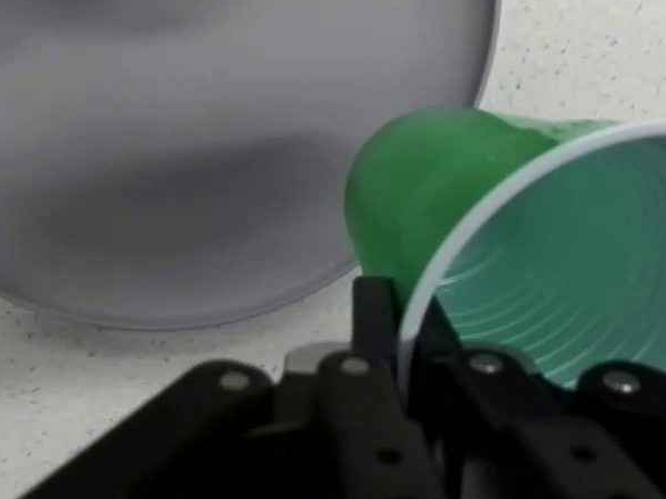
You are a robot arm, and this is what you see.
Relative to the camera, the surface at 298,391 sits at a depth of 129 millimeters.
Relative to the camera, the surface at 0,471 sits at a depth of 392 millimeters.
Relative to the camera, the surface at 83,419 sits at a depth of 389 millimeters.
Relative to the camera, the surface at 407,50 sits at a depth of 340 millimeters.
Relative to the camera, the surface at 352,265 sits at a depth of 366 millimeters.
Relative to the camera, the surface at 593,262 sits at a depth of 227 millimeters.
